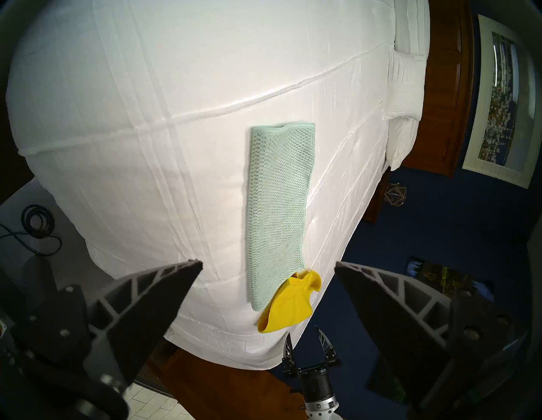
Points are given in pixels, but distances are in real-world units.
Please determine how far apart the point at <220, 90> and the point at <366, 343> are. 169.6 cm
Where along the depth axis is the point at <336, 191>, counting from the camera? 61.1 cm
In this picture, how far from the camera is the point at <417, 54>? 90.3 cm
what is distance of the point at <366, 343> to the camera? 130.3 cm
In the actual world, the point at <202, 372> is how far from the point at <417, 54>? 209.9 cm
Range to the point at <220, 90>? 17.2 cm
